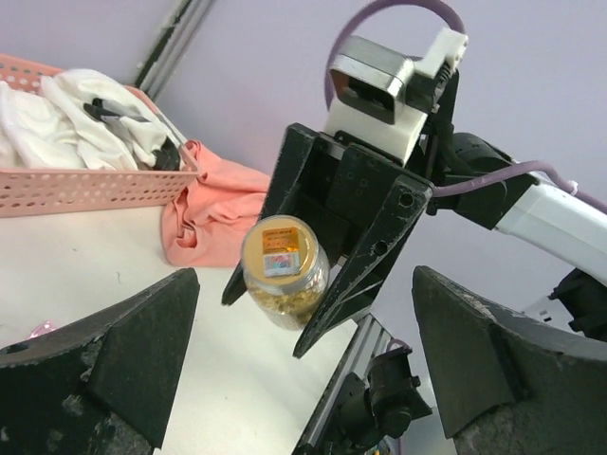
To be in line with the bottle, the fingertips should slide 0.009 meters left.
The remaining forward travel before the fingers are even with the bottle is 0.023 meters.
